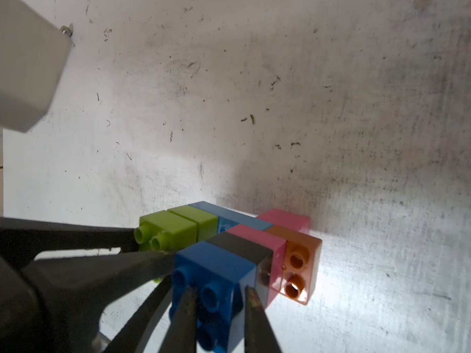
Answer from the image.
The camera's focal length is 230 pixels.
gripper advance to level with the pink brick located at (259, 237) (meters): 0.042
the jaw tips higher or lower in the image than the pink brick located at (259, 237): lower
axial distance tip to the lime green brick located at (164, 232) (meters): 0.051
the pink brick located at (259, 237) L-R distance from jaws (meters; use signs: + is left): -0.021
